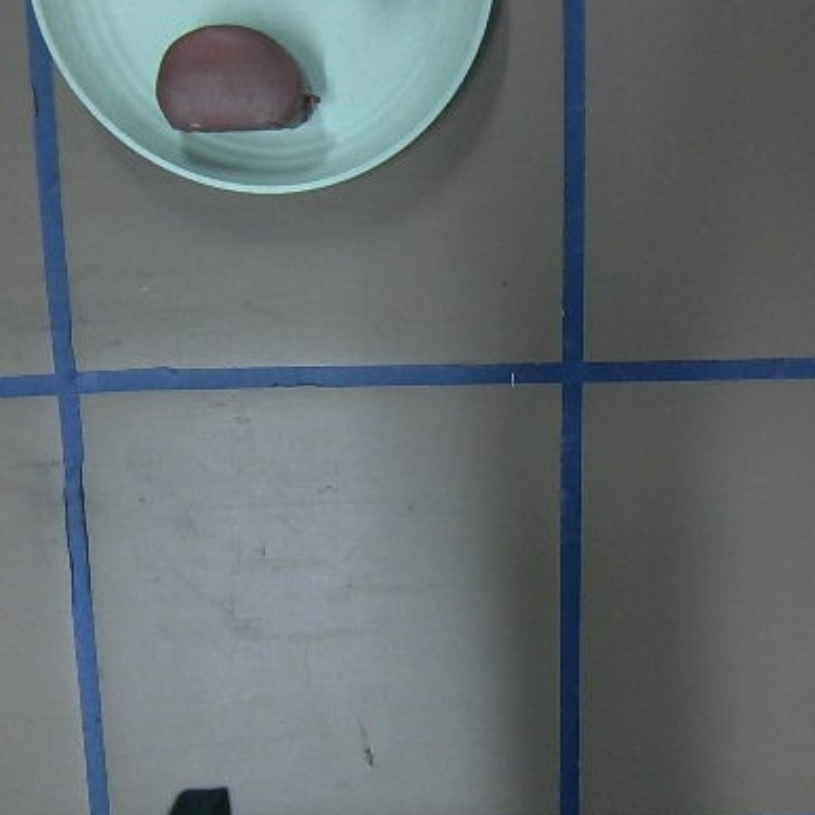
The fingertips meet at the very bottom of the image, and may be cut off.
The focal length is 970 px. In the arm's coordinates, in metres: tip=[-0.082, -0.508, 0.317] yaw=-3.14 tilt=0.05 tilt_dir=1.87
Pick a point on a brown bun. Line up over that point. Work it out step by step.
Brown bun: pixel (236, 76)
Spot straight below the gripper: (463, 474)
Error right in the image ≈ -0.095 m
Error up in the image ≈ 0.177 m
Image right, in the arm's axes = (cos(yaw), sin(yaw)) = (cos(-3.14), sin(-3.14)) = (-1.000, -0.002)
Image up, in the arm's axes = (-sin(yaw), cos(yaw)) = (0.002, -1.000)
Move = error right × image right + error up × image up = -0.095 × (-1.000, -0.002) + 0.177 × (0.002, -1.000) = (0.095, -0.177) m
New position = tip + move = (-0.082, -0.508) + (0.095, -0.177) = (0.013, -0.685) m
Distance to move = √(0.095² + (-0.177)²) = 0.201 m
Lined up before the move (within 0.02 m)? 0.201 ≥ 0.02, so no
